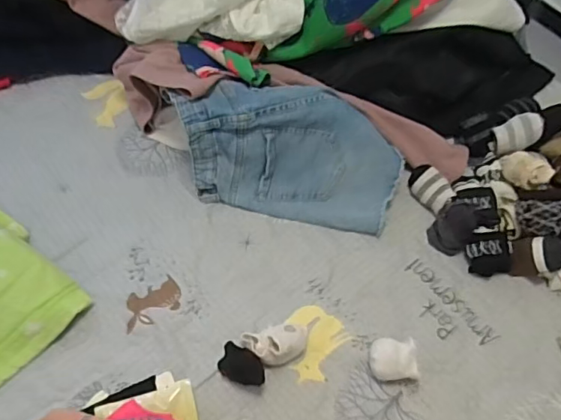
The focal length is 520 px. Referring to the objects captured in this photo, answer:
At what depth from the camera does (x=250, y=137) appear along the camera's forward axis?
84.8 cm

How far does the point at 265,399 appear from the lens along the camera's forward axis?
0.736 metres

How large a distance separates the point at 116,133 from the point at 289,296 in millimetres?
454

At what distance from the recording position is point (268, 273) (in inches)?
32.57

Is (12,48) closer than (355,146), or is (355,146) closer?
(355,146)

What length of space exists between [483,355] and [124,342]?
0.547 meters

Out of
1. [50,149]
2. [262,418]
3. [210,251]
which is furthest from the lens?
[50,149]

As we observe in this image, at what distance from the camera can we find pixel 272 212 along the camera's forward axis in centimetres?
90.0

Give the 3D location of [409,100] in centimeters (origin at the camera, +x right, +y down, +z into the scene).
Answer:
(23.1, -19.4, 94.8)

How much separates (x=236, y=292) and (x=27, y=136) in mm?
504

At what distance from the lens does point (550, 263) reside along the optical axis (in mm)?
791

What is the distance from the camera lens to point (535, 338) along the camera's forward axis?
2.581 feet

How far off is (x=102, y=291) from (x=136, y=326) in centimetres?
8.4

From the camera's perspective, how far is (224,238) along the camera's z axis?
34.12 inches

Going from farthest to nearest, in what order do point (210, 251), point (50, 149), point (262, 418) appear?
point (50, 149), point (210, 251), point (262, 418)

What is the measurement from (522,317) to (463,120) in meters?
0.368

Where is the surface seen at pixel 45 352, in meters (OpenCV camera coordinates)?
(-0.359, 0.219, 0.776)

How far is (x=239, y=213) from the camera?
89.9 cm

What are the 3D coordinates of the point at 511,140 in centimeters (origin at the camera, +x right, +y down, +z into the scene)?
(38.7, -11.5, 88.4)

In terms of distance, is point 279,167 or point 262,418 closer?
point 262,418

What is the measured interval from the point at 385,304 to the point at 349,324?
67mm

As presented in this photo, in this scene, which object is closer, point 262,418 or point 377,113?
point 262,418

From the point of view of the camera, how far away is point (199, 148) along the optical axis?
0.846m
